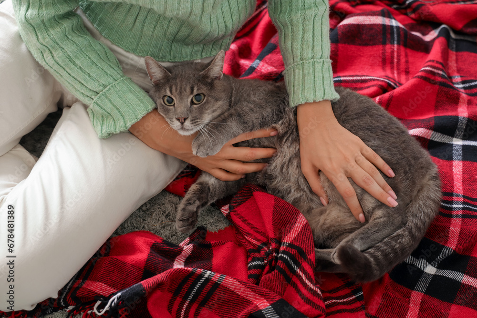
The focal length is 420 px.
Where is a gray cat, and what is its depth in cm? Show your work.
Position in the image: (284, 170)
Edges: (145, 63), (424, 232)
Apparent span = sqrt((424 - 145)^2 + (232 - 63)^2) = 326 px
True span: about 45.0 cm
Distance = focal length * true span / apparent span = 420 * 45.0 / 326 = 58.0 cm
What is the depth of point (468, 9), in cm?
78.3
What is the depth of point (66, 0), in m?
0.55
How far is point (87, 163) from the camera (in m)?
0.55
